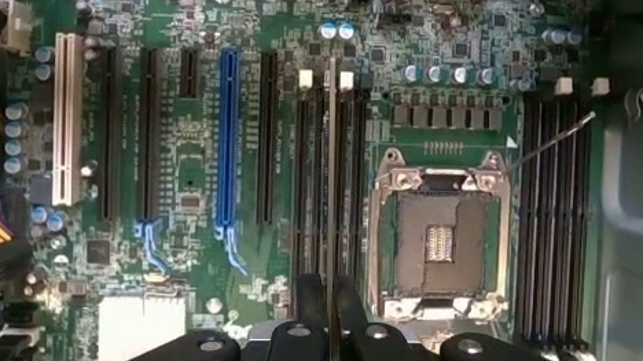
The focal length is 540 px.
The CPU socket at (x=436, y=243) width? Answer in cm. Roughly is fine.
8 centimeters

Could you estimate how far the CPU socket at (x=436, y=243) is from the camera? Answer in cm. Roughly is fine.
It's 29 centimeters away.

